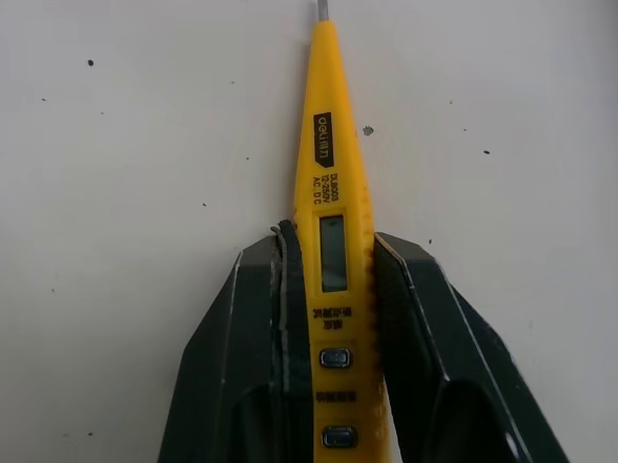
Between point (432, 308) and point (89, 248), what's closest to the camera?
point (432, 308)
i need the depth for point (82, 297)
Use metres.
0.098
Camera-wise, point (383, 407) or point (341, 68), which is closer?
point (383, 407)
What's the straight distance from point (142, 261) over to point (341, 68)? Use metres.
0.070
What's the distance to point (142, 261) from the camera position? Use metres.
0.101
What depth does the camera see point (60, 295) at? Use metres.
0.099
